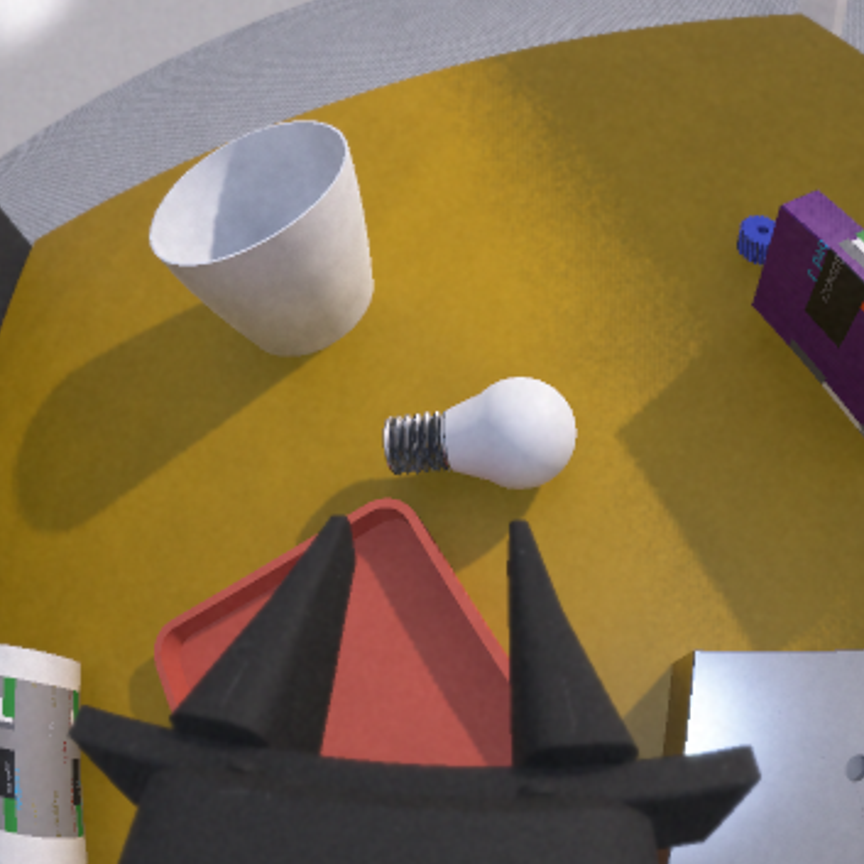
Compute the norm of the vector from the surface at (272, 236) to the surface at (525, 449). 136 millimeters
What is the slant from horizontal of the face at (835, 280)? 90°
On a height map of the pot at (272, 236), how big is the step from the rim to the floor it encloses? 86 millimeters
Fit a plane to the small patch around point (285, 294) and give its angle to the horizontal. 81°
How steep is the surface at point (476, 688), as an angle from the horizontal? 0°
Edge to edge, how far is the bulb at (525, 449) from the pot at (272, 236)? 74 millimeters
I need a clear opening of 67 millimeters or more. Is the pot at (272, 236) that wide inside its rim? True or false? true
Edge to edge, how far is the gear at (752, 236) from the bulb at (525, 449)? 147 millimeters
